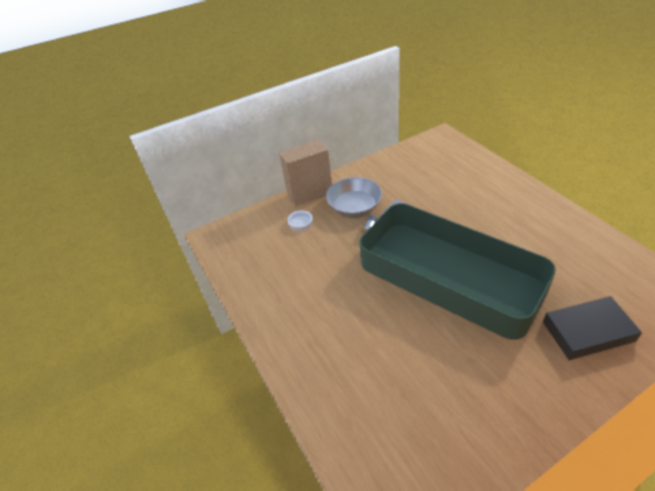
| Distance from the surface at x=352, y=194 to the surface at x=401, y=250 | 23.4 cm |
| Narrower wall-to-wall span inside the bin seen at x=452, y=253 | 16.6 cm |
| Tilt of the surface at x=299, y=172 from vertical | 0° |
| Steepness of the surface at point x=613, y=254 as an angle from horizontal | 0° |
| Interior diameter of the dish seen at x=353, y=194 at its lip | 13.6 cm |
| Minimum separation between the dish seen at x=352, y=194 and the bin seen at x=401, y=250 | 5.5 cm |
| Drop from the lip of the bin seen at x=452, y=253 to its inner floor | 6.4 cm |
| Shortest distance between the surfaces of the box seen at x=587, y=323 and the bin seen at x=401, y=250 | 1.4 cm |
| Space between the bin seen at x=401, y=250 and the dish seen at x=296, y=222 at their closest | 16.3 cm |
